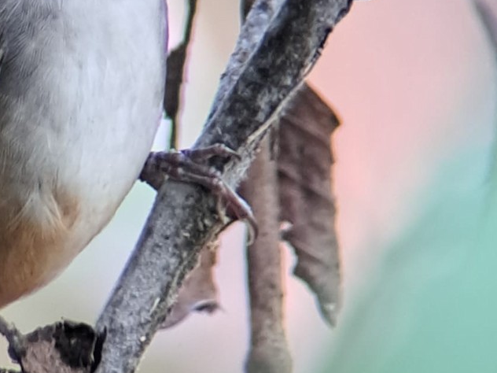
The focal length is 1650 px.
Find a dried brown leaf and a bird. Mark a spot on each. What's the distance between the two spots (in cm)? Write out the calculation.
Dried brown leaf: pixel (311, 197), depth ≈ 26.8 cm
Bird: pixel (21, 55), depth ≈ 25.4 cm
Difference in the image plane ≈ 5.2 cm
Depth difference = 26.8 − 25.4 = 1.4 cm
Straight-line distance = √(difference in the image plane² + depth difference²) = √(5.2² + 1.4²) = 5.4 cm
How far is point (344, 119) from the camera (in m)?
0.270
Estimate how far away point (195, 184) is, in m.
0.236
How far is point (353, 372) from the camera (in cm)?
25.0
